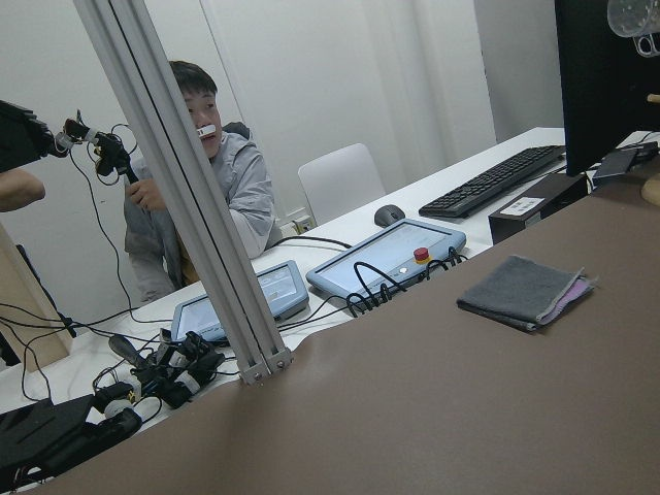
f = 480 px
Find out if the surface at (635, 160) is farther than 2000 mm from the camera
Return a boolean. false
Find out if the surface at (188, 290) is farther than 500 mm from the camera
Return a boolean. true
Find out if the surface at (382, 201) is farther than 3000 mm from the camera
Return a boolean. false
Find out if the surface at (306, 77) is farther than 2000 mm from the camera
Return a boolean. true
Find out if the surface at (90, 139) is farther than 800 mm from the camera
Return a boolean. true
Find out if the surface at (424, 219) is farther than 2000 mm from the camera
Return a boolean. false
